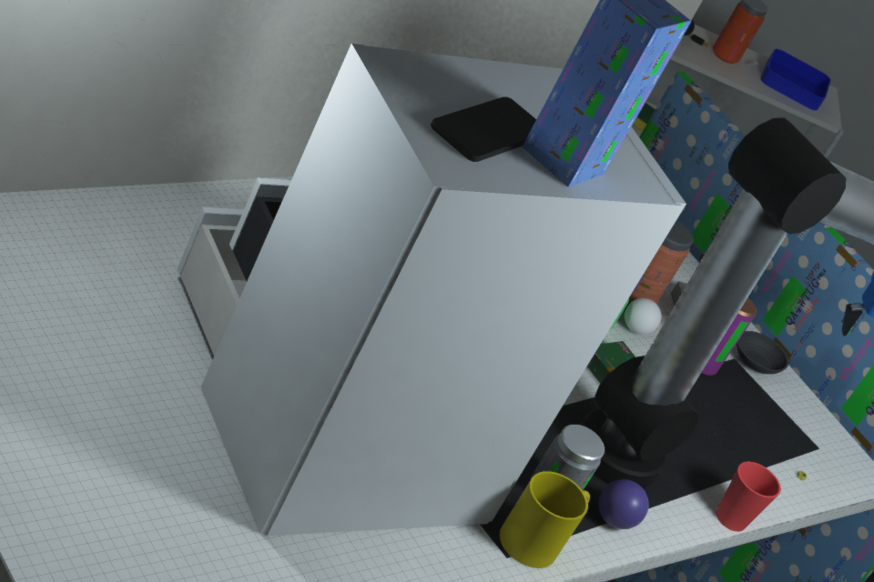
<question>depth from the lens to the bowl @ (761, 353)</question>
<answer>around 2.82 m</answer>
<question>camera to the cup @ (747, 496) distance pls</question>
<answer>around 2.40 m</answer>
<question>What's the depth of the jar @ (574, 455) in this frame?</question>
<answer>around 2.28 m</answer>
